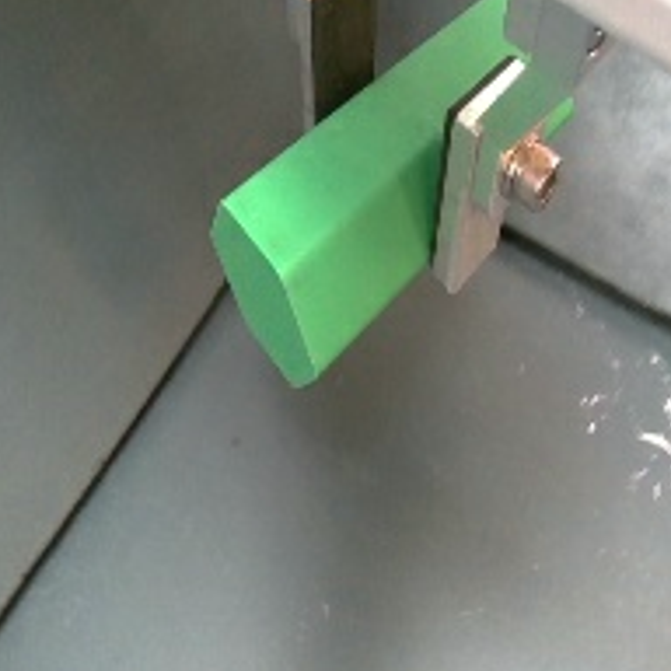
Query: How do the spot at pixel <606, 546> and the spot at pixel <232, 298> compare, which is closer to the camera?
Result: The spot at pixel <606, 546>
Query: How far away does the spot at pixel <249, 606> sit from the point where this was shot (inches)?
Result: 7.3 inches
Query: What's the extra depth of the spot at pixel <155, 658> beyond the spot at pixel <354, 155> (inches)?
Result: 1.7 inches
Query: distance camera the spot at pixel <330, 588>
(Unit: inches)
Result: 7.3 inches
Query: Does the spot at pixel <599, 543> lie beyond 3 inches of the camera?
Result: Yes
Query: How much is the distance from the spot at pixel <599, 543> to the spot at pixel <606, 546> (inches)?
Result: 0.1 inches
